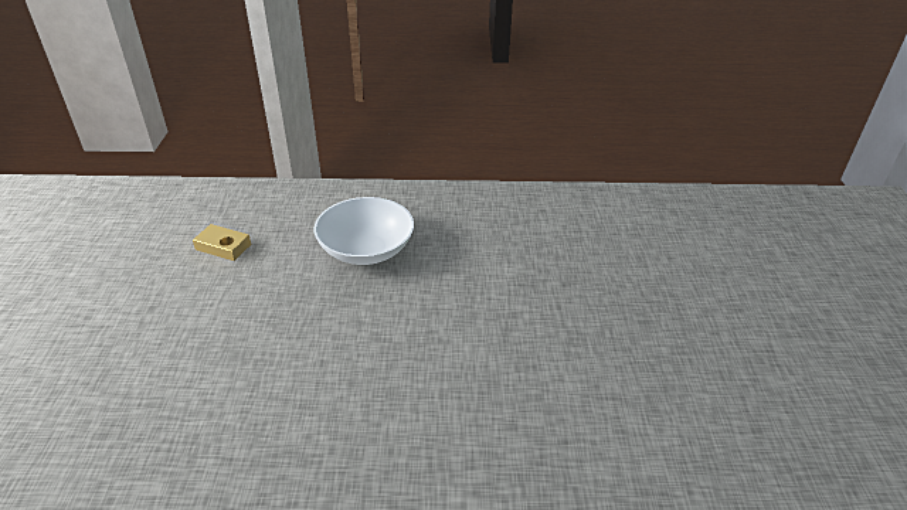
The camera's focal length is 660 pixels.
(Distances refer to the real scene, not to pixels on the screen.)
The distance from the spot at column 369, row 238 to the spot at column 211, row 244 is 21.8 cm.
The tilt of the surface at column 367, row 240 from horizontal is 0 deg.
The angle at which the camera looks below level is 39 deg.
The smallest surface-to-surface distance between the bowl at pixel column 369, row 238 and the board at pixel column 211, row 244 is 10.0 cm.
